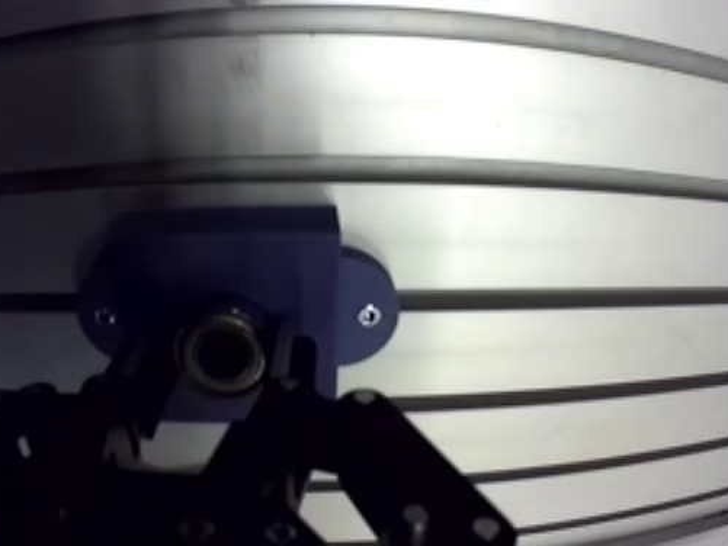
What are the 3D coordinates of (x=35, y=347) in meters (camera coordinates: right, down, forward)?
(-0.137, 0.031, 0.202)

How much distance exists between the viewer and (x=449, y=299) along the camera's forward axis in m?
0.21

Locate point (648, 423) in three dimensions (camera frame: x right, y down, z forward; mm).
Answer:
(149, 76, 254)

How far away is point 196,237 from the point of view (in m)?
0.17

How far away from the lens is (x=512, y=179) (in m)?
0.19

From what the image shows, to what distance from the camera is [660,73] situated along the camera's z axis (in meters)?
0.18

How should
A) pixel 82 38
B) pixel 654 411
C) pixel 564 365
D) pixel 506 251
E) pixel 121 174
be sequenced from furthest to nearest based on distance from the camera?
pixel 654 411, pixel 564 365, pixel 506 251, pixel 121 174, pixel 82 38

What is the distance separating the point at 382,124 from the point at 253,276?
0.212 ft

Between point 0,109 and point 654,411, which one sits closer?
point 0,109

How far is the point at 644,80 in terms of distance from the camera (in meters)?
0.18

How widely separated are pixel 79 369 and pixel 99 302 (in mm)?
48

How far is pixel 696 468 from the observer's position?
279mm

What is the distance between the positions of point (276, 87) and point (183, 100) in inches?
1.20

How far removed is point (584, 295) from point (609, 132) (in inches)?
2.70

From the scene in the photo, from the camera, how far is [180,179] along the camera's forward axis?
182 mm

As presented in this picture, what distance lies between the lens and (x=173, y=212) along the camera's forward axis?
0.18 meters

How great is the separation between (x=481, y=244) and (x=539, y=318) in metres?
0.04

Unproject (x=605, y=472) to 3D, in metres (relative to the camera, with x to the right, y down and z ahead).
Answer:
(0.132, 0.106, 0.267)

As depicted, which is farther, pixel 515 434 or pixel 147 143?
pixel 515 434

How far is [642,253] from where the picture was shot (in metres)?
0.21

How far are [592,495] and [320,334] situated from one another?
0.649 ft

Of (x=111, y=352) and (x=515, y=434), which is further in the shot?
(x=515, y=434)

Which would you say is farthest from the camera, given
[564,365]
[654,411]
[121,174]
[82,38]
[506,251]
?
[654,411]
